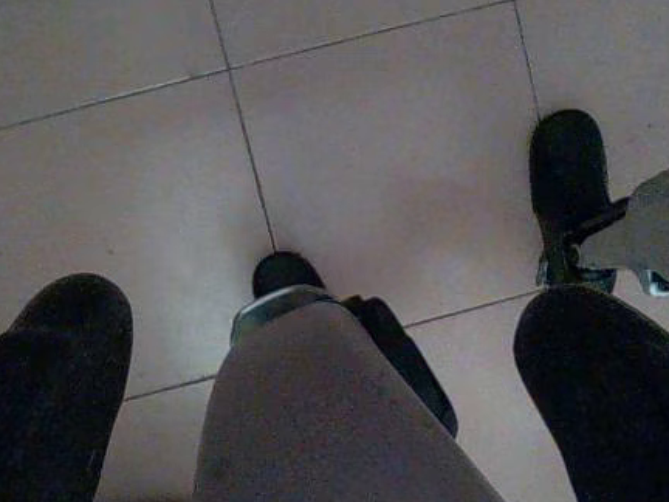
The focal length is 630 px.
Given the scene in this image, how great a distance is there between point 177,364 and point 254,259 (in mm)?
133

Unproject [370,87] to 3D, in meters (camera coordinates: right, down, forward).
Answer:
(0.034, -0.159, 0.614)

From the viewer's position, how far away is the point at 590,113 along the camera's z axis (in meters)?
0.642

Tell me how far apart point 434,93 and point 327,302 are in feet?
1.356

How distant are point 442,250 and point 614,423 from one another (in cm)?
56.1

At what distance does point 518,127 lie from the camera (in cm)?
63.5

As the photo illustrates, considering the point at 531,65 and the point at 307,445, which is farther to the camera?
the point at 531,65

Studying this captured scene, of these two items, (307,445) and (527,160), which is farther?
(527,160)

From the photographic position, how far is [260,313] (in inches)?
10.62

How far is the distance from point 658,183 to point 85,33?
49.8 centimetres

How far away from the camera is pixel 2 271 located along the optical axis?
1.930 feet

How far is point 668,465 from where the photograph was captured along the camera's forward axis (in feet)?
0.233

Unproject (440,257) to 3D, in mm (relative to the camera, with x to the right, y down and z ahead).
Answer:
(105, 7, 637)

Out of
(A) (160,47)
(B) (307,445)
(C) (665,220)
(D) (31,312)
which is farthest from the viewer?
(A) (160,47)

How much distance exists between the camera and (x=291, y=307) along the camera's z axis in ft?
0.922

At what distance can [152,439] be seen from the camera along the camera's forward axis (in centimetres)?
62.4

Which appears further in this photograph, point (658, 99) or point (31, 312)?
point (658, 99)

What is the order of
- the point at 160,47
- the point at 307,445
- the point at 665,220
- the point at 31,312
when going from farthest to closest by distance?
the point at 160,47 → the point at 665,220 → the point at 307,445 → the point at 31,312

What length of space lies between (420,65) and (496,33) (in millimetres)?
80

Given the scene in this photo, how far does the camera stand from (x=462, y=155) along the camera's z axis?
24.83 inches

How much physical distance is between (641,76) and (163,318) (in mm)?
531

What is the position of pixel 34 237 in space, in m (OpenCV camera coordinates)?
(-0.295, -0.013, 0.592)

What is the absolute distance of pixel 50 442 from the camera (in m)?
0.065
